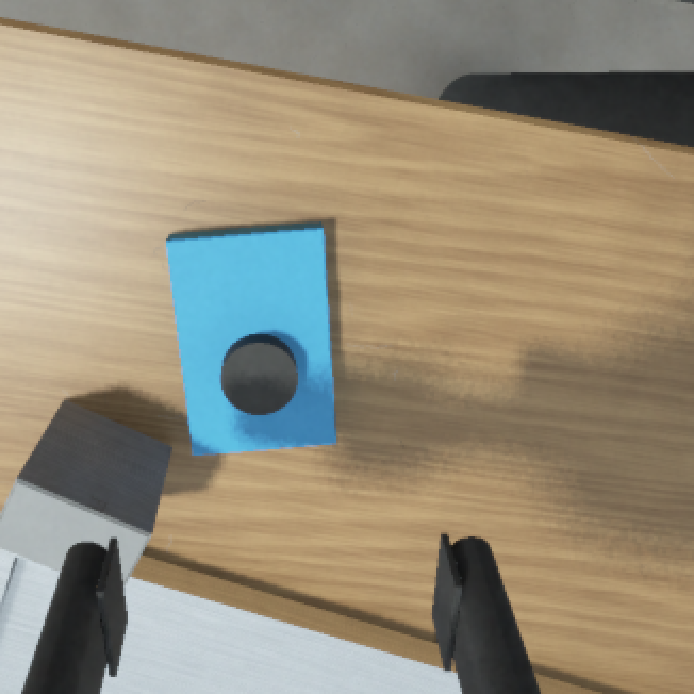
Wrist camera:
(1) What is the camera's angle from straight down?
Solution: 19 deg.
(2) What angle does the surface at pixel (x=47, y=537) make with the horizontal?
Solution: 0 deg.
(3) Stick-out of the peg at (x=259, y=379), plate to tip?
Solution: 0.9 cm.
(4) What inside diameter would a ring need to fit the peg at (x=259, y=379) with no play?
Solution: 2.2 cm.
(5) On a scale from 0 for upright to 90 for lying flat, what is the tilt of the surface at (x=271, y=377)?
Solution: 90 deg.
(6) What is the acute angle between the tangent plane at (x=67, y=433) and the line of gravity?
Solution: 0 deg.
